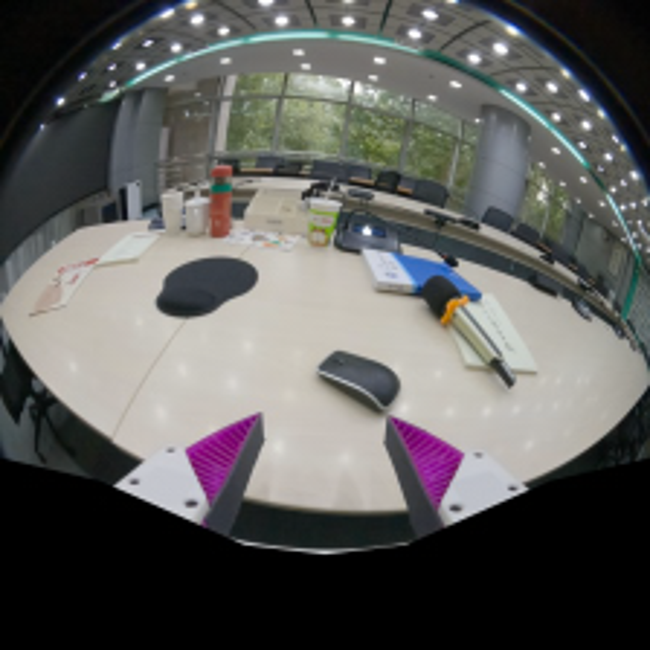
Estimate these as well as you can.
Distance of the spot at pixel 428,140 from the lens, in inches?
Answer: The spot at pixel 428,140 sits about 154.5 in away.
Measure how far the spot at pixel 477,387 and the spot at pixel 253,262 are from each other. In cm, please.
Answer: Approximately 53.3 cm.
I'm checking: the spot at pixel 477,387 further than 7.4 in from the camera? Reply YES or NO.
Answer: YES
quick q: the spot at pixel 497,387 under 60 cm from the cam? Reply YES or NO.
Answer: YES
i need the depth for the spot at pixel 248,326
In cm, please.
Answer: Estimated at 38.7 cm.
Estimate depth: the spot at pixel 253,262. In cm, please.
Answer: Close to 57.4 cm.
